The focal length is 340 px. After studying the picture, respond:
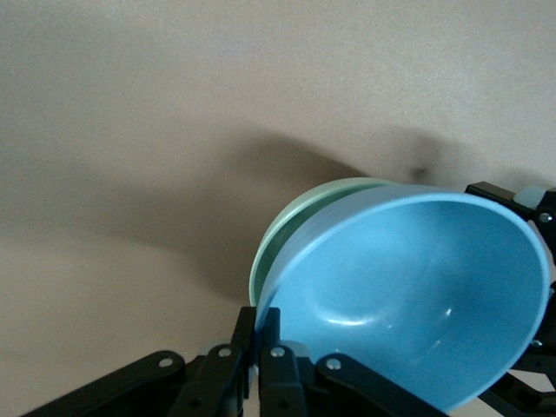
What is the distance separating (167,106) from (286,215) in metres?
0.100

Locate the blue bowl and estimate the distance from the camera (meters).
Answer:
[417,296], 0.200 meters

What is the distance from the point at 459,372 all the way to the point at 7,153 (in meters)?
0.293

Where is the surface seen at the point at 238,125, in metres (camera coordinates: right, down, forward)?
(-0.027, -0.054, 0.211)

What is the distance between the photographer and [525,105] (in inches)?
8.76

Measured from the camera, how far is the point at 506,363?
166mm

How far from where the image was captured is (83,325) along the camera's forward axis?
26.0 cm

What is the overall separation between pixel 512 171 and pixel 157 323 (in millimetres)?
291

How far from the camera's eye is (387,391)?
0.318ft

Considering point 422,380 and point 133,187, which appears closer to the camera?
point 422,380

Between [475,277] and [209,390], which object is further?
[475,277]

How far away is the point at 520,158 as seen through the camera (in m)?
0.238

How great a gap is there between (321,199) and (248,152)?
6.8 centimetres

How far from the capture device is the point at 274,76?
20.1 cm

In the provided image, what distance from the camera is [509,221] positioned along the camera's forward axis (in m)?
0.145

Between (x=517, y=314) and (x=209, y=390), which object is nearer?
(x=209, y=390)

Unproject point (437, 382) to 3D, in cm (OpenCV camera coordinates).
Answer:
(8.6, 9.4, 18.4)

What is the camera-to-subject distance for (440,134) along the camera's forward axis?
0.738ft
